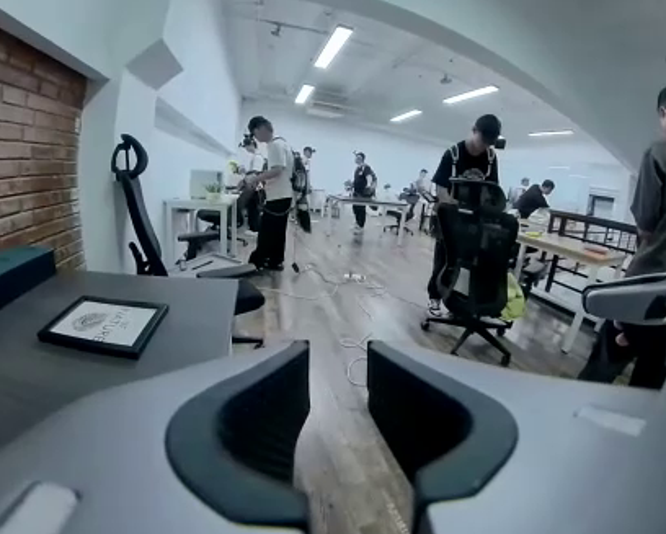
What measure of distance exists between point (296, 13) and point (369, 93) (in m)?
2.896

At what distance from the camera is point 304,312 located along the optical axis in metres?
1.916

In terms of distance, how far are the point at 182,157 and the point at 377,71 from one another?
367.5cm

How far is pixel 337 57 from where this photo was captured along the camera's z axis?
10.398ft

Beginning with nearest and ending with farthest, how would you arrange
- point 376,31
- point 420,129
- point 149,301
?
point 149,301 < point 376,31 < point 420,129

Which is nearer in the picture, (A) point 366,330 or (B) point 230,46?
(A) point 366,330

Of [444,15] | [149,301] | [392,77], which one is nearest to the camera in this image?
[149,301]

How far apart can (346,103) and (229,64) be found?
2.694 meters

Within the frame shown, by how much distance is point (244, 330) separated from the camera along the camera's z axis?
1.603m

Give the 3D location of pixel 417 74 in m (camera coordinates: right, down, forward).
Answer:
(1.516, -3.398, 3.434)

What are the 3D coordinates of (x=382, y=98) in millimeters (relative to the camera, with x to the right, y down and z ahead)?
(1093, -3647, 4533)

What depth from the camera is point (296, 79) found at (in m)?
4.045

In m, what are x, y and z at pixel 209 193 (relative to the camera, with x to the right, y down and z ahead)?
(-1.098, -0.624, 1.984)

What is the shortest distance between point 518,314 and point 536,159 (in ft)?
16.844

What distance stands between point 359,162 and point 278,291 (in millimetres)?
3232

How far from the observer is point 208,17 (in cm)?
148.8

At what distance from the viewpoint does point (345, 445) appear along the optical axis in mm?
956

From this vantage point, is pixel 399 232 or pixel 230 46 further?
pixel 399 232

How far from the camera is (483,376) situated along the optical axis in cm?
6.6

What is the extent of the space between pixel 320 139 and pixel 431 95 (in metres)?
2.532

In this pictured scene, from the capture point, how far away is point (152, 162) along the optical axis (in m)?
1.498

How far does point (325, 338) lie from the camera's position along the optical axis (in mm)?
1637

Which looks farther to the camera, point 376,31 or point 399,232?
point 399,232
